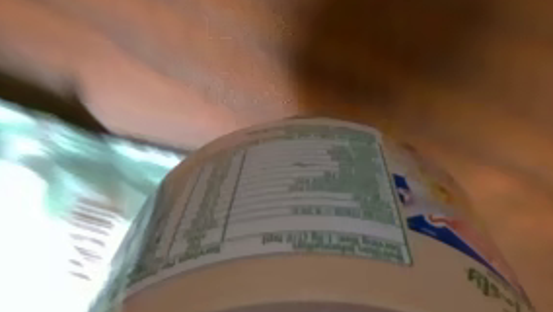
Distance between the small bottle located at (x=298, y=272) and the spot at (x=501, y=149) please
12.8 cm

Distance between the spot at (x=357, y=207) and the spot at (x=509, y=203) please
11.8 cm

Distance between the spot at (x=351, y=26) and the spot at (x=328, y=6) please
0.8 cm

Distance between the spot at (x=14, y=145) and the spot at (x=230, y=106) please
5.8 cm

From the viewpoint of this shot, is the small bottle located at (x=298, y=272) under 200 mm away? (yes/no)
yes

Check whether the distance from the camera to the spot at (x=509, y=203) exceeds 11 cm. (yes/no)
yes

